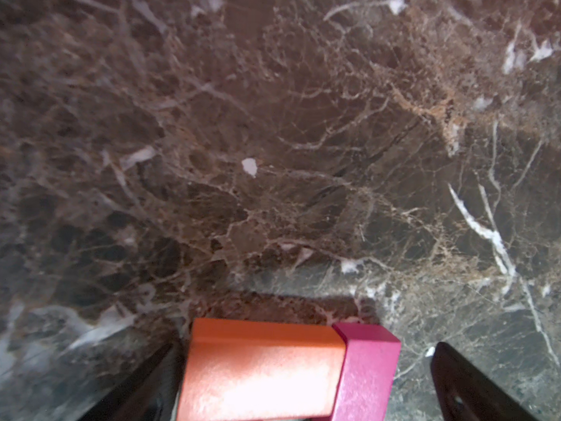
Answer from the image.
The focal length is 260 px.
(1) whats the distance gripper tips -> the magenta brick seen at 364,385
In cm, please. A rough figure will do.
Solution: That's about 4 cm.
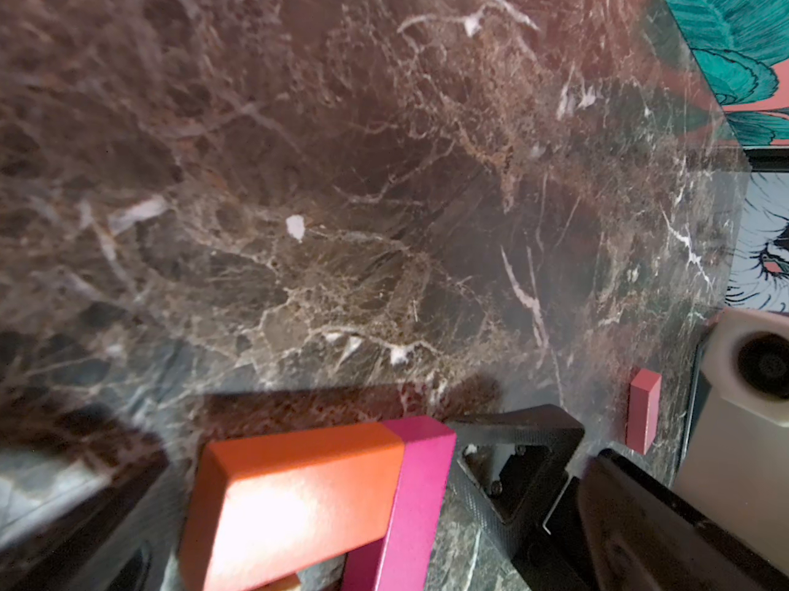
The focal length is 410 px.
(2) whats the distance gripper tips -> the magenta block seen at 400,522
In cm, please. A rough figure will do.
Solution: That's about 5 cm.
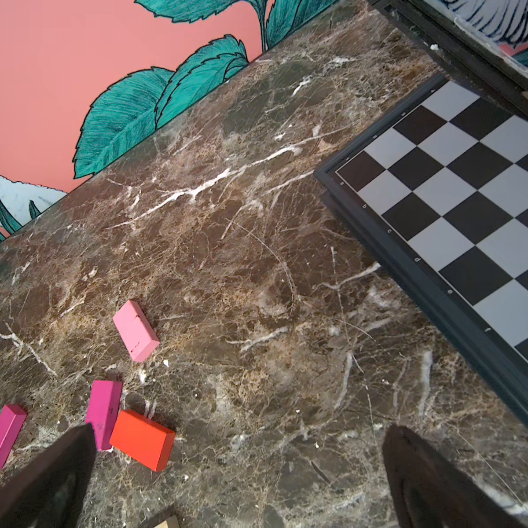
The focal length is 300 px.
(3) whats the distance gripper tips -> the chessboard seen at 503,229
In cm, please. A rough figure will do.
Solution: That's about 21 cm.
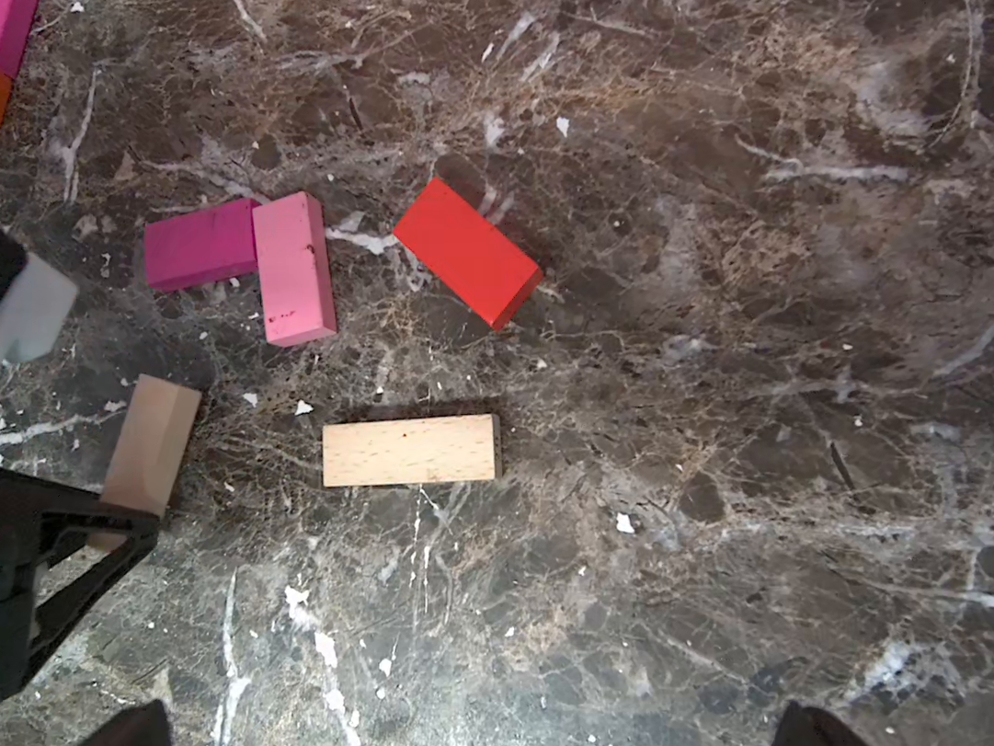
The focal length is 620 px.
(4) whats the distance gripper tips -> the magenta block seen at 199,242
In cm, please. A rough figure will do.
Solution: That's about 26 cm.
